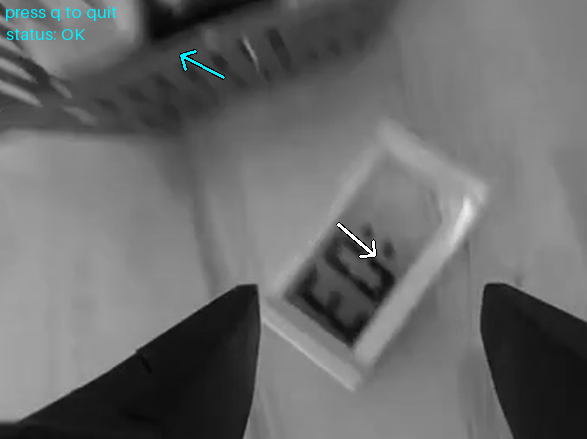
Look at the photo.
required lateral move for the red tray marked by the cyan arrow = left
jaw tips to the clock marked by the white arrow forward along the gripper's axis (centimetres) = 2.9
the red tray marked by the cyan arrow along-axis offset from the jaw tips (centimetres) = 1.3
